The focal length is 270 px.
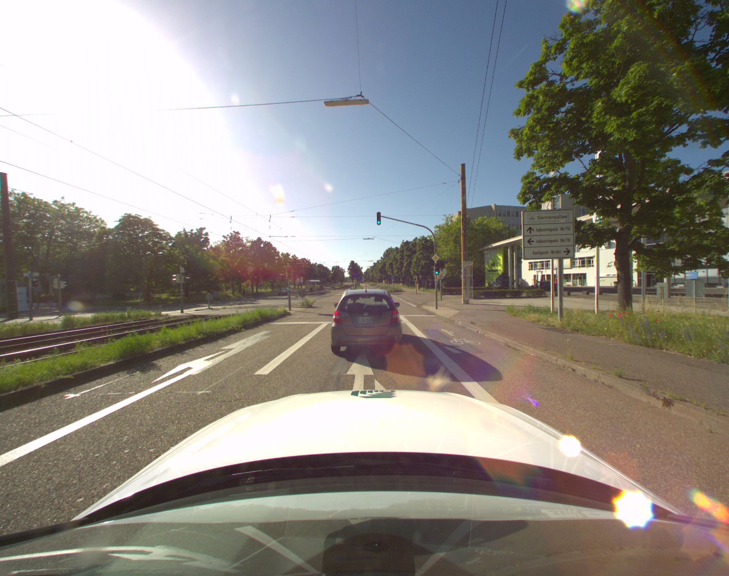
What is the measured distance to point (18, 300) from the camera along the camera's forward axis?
21476mm

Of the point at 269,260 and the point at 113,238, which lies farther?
the point at 269,260

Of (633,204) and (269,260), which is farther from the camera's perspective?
(269,260)

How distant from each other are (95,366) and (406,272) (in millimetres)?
62947

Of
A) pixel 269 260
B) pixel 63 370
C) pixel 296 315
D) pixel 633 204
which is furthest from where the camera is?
pixel 269 260

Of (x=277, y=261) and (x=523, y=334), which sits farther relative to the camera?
(x=277, y=261)

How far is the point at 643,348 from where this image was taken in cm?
609

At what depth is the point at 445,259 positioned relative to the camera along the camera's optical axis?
180 ft

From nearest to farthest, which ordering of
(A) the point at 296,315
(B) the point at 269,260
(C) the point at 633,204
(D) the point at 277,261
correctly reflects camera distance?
(C) the point at 633,204 < (A) the point at 296,315 < (B) the point at 269,260 < (D) the point at 277,261

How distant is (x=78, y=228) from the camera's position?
42992 mm

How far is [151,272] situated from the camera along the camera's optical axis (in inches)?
1474

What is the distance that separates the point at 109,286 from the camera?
36.4 meters

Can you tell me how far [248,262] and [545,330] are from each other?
5832 centimetres

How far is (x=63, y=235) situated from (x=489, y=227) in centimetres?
6997

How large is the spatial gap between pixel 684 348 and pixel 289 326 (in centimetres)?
1117

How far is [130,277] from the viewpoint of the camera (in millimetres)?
35209

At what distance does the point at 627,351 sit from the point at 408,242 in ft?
243

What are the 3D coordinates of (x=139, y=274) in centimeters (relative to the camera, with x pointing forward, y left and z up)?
(3559, 3000, 157)

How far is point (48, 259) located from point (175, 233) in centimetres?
1923

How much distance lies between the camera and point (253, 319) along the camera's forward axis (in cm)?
1177

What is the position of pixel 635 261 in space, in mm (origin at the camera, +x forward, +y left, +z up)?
(11586, -11294, 1020)

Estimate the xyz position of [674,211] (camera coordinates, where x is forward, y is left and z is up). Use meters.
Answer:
(10.61, -11.86, 2.87)

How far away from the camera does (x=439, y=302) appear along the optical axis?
25.3m
